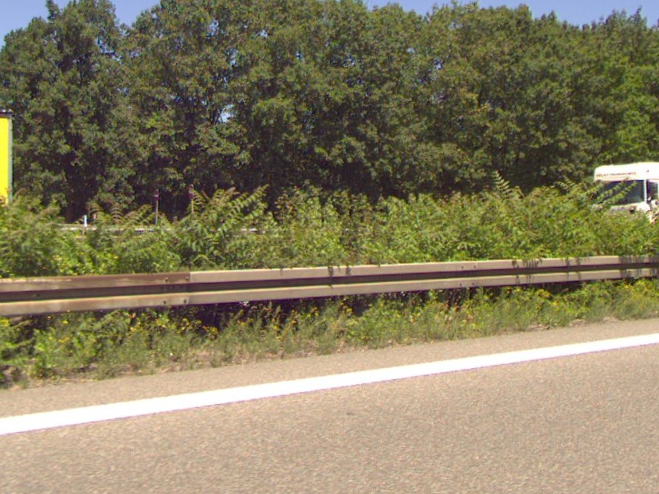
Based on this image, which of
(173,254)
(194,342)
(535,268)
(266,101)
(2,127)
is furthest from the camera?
(266,101)

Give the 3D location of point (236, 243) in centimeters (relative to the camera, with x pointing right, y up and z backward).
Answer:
(-96, 3, -803)

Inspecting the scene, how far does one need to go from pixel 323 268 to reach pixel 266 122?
50416 mm

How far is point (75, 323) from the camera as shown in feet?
21.9

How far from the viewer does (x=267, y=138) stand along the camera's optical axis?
62453 mm

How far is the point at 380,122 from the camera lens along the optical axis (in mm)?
61687

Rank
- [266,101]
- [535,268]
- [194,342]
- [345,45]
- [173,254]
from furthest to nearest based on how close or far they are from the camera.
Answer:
1. [345,45]
2. [266,101]
3. [535,268]
4. [173,254]
5. [194,342]

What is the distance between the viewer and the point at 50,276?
6.31 m

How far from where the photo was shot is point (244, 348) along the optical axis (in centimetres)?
734

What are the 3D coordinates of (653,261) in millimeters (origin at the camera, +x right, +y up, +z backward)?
(4569, -171, -12536)

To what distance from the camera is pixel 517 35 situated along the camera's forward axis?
65570 millimetres

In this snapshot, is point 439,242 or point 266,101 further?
point 266,101

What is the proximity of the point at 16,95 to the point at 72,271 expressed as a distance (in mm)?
50923

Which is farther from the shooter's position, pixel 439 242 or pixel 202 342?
pixel 439 242

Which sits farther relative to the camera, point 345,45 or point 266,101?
point 345,45

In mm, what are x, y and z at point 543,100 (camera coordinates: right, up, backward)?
(15379, 10424, -61164)

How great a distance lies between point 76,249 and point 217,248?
4.78 feet

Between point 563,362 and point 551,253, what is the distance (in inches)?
144

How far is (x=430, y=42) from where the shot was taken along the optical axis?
62.9 metres

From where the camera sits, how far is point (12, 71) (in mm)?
51688

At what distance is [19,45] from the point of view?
54.6m

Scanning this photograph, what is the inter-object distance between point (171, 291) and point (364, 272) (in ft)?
8.13

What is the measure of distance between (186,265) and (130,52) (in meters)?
53.9
